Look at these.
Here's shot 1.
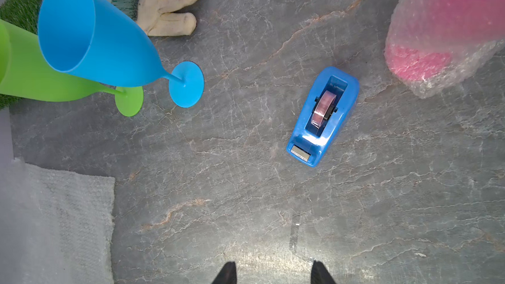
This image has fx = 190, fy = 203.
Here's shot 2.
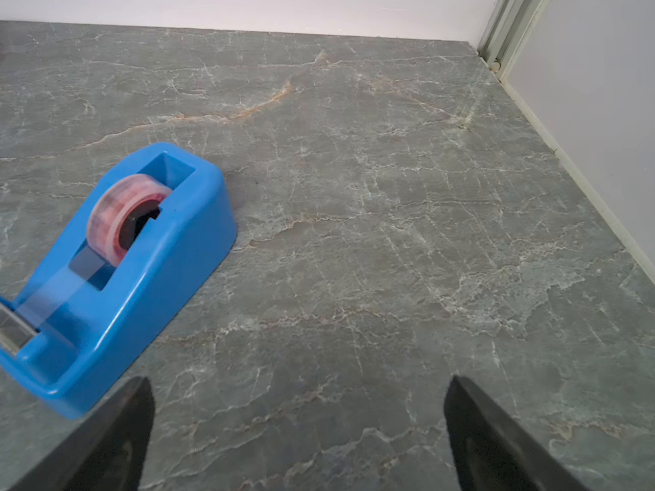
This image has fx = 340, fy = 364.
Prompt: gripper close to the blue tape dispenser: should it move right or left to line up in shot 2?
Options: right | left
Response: left

